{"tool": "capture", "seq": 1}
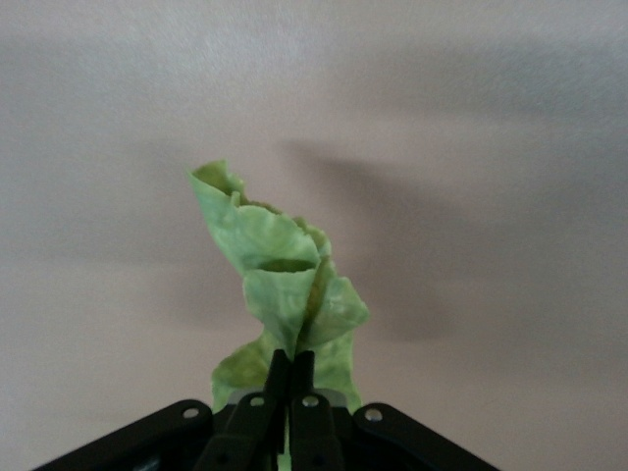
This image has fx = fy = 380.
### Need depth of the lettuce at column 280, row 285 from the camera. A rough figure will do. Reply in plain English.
Depth: 14 cm.

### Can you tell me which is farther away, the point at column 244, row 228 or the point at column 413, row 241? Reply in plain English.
My answer is the point at column 413, row 241.

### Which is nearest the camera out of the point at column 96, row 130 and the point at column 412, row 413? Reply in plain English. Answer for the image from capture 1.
It's the point at column 96, row 130.

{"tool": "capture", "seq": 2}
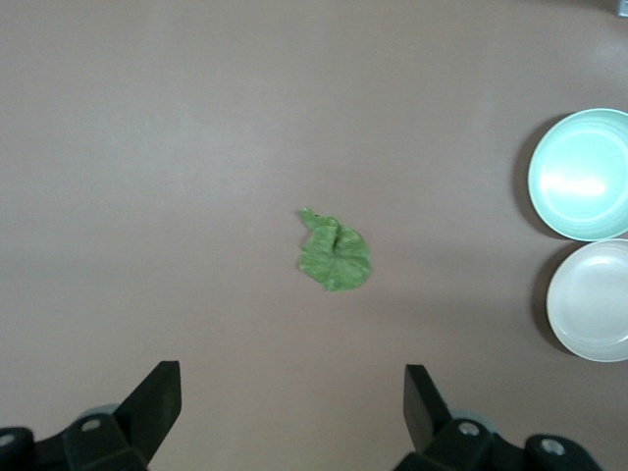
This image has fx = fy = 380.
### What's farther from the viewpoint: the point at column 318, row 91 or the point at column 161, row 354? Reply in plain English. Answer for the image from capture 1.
Probably the point at column 161, row 354.

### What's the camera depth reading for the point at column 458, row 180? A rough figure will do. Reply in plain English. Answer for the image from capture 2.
I'd estimate 60 cm.

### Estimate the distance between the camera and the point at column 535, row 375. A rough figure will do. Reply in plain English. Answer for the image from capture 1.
Roughly 30 cm.

